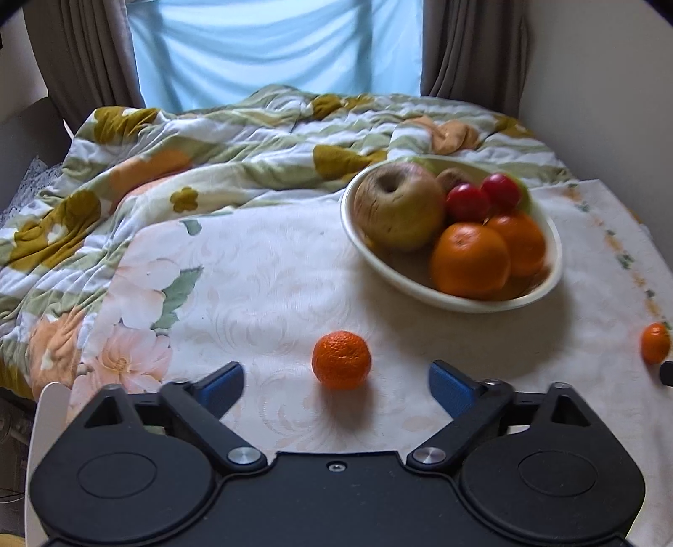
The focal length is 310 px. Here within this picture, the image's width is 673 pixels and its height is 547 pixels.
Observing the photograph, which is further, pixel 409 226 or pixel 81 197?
pixel 81 197

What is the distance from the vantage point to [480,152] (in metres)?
0.73

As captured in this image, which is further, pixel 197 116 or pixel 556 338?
pixel 197 116

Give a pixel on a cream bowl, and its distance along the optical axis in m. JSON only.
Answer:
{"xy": [454, 300], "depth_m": 0.180}

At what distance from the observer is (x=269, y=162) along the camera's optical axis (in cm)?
62.8

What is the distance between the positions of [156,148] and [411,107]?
80.2 cm

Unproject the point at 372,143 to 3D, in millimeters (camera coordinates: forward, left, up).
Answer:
(723, -88, 382)

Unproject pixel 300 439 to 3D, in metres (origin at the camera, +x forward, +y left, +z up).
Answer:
(0.165, 0.021, -0.083)

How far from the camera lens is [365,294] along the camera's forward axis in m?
0.23

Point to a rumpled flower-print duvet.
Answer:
(210,160)

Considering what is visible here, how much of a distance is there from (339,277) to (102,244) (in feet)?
2.16

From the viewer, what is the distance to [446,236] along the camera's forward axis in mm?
194

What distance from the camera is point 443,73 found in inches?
39.53

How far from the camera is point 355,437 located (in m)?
0.17

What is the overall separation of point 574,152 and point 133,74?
5.606 ft

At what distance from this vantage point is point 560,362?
183 millimetres

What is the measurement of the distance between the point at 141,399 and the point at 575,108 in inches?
48.90

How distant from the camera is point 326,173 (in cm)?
62.3

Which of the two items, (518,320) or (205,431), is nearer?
(205,431)
